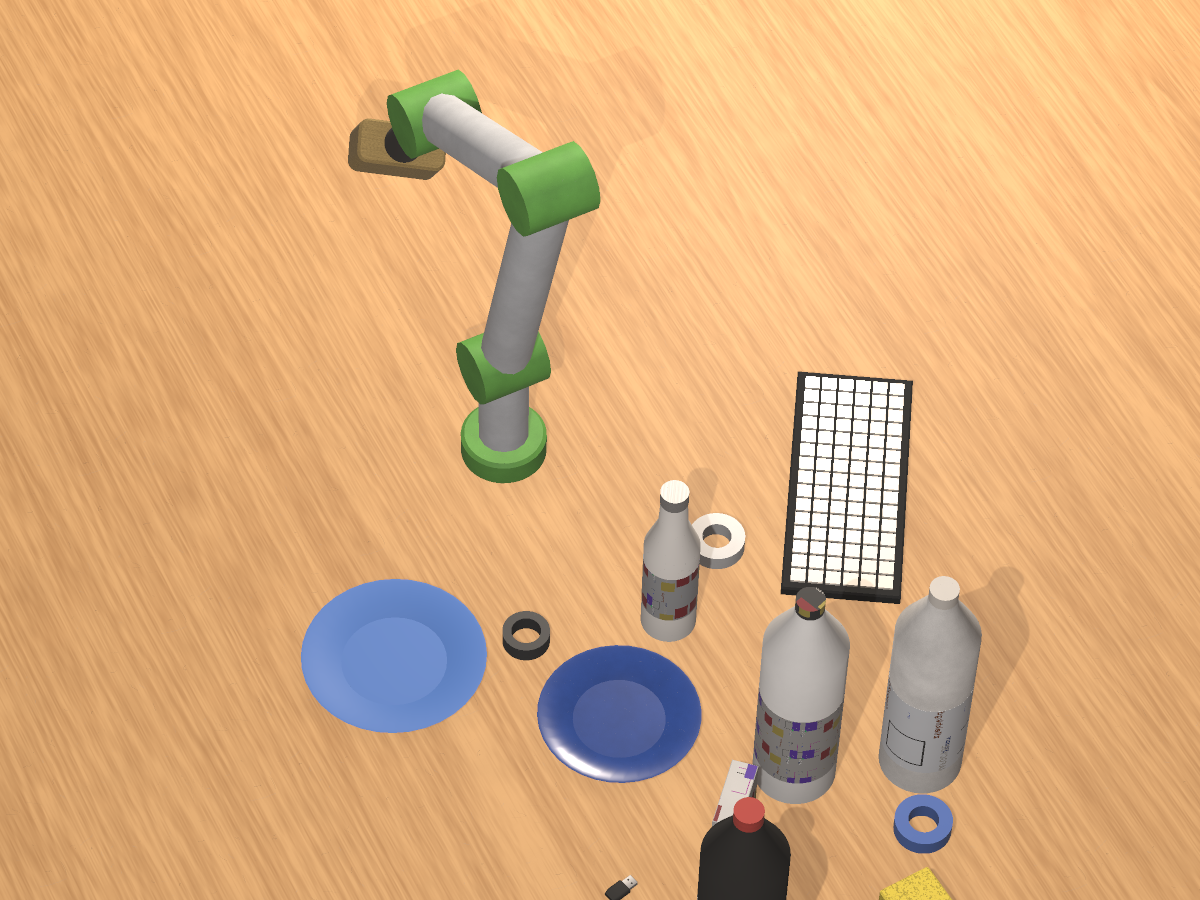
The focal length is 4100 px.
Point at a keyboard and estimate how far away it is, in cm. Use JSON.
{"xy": [848, 487], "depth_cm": 452.2}
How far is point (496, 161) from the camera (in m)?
4.123
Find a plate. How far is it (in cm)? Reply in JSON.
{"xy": [619, 714], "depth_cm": 434.9}
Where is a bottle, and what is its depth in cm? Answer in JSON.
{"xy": [670, 568], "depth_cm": 430.3}
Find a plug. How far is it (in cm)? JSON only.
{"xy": [621, 888], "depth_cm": 421.7}
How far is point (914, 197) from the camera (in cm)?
479.6
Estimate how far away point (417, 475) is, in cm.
454.0
